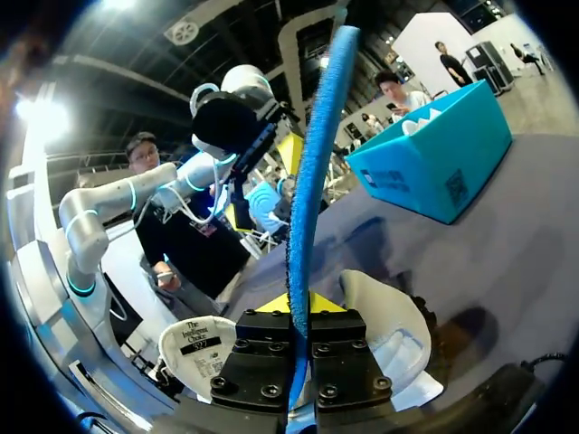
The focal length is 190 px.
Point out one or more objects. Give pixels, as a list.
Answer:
- shoe [390,329]
- insole [317,162]

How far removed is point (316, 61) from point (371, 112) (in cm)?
281.3

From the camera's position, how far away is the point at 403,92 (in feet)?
3.672

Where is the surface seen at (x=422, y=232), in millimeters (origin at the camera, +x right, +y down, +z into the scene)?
(187, 16, 255)

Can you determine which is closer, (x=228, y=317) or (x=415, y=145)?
(x=415, y=145)

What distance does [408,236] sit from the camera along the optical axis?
276mm

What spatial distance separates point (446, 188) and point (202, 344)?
321 millimetres

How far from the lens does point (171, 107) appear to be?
3.671 meters

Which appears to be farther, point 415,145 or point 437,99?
point 437,99

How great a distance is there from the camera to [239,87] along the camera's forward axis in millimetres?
234

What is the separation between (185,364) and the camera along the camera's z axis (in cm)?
9.3

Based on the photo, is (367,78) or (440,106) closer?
(440,106)

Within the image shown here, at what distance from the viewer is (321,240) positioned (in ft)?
1.784

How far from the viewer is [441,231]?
224 millimetres

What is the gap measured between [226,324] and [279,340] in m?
0.079

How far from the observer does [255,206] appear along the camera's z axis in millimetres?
3212

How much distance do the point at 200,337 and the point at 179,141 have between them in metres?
6.948

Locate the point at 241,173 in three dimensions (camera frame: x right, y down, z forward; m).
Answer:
(-0.082, -0.066, 0.242)
